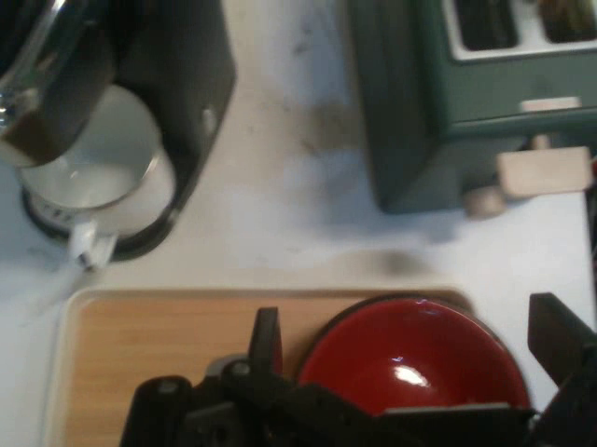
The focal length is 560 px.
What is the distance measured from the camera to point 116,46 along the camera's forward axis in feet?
0.947

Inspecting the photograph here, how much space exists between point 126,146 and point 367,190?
0.631 feet

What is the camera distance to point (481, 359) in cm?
38.1

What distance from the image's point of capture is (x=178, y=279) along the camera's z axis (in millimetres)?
422

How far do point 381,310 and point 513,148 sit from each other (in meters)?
0.130

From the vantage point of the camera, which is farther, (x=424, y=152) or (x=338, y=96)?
(x=338, y=96)

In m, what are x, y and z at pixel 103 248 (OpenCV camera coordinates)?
(-0.127, 0.016, 0.367)

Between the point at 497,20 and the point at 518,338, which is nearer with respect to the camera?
the point at 497,20

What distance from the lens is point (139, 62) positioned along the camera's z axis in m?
0.317

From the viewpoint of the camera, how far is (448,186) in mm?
384

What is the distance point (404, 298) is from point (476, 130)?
124 mm

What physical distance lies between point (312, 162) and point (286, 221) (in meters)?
0.054

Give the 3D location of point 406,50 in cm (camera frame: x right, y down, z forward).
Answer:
(6.3, -10.2, 33.6)

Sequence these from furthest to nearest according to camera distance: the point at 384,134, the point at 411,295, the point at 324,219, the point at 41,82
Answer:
the point at 324,219 > the point at 384,134 > the point at 411,295 > the point at 41,82

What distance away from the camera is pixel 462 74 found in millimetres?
306

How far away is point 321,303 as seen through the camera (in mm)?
423

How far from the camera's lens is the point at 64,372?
39.7 cm

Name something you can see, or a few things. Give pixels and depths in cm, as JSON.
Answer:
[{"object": "red bowl", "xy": [415, 358], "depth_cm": 40.4}]
